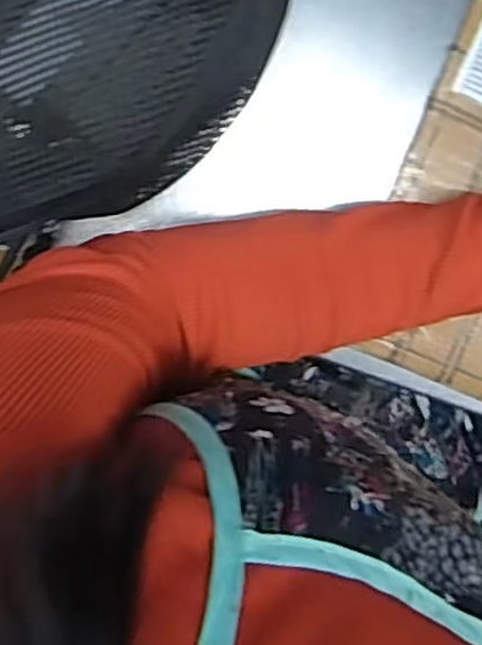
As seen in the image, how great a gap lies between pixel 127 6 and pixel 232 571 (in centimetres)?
22.8

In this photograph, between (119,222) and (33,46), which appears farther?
(119,222)

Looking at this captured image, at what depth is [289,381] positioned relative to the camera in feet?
1.45

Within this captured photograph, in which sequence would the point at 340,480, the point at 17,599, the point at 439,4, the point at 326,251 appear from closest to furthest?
the point at 17,599 → the point at 340,480 → the point at 326,251 → the point at 439,4

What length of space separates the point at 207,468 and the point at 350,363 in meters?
0.22

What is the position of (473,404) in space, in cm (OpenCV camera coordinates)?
(13.3, 4.6, 45.3)

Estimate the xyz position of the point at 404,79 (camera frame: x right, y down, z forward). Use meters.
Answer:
(0.090, -0.132, 0.417)

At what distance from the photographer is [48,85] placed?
328mm

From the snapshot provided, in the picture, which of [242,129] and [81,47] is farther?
[242,129]

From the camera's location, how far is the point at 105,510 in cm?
17.6

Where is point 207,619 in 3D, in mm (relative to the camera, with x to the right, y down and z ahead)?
(-8, 70, 196)

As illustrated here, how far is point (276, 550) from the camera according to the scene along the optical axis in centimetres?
22.0

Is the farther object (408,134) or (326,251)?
(408,134)

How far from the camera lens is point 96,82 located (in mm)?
323

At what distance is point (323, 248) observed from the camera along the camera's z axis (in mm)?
363

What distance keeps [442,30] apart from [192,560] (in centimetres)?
32.2

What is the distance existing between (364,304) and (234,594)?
196 mm

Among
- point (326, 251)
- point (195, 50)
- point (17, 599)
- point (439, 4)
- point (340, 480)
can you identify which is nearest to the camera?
point (17, 599)

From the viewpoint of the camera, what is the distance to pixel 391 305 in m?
0.38

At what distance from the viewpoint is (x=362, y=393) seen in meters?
0.46

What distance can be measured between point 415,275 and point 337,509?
0.17 metres

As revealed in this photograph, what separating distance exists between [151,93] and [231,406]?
0.13 m

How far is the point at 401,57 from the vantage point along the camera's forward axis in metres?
0.41
